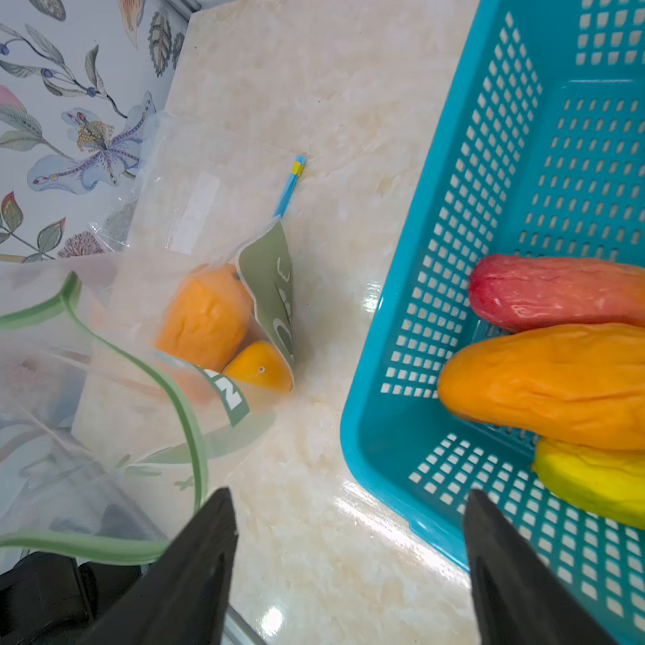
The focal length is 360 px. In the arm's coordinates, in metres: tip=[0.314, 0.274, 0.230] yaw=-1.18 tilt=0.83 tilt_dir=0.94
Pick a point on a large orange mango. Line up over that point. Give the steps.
Large orange mango: at (608, 386)
Spot straight below the gripper: (493, 438)
Gap right in the picture ≈ 0.070 m
Gap up in the picture ≈ 0.034 m
Picture right, in the arm's axes = (cos(yaw), sin(yaw)) = (cos(-1.18), sin(-1.18)) = (0.381, -0.925)
Picture up, in the arm's axes = (-sin(yaw), cos(yaw)) = (0.925, 0.381)
Move = gap right × picture right + gap up × picture up = 0.070 × (0.381, -0.925) + 0.034 × (0.925, 0.381) = (0.058, -0.052) m
New position = tip + move = (0.314, 0.274) + (0.058, -0.052) = (0.372, 0.222) m
Distance to move = √(0.058² + (-0.052)²) = 0.078 m
Lined up before moving (within 0.02 m)? 0.078 ≥ 0.02, so no
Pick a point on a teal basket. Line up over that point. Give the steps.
Teal basket: at (557, 171)
Spot straight below the gripper: (493, 438)
Gap right in the picture ≈ 0.060 m
Gap up in the picture ≈ 0.187 m
Picture right, in the arm's axes = (cos(yaw), sin(yaw)) = (cos(-1.18), sin(-1.18)) = (0.381, -0.925)
Picture up, in the arm's axes = (-sin(yaw), cos(yaw)) = (0.925, 0.381)
Move = gap right × picture right + gap up × picture up = 0.060 × (0.381, -0.925) + 0.187 × (0.925, 0.381) = (0.196, 0.016) m
New position = tip + move = (0.314, 0.274) + (0.196, 0.016) = (0.510, 0.290) m
Distance to move = √(0.196² + 0.016²) = 0.197 m
Lined up before moving (within 0.02 m)? 0.197 ≥ 0.02, so no
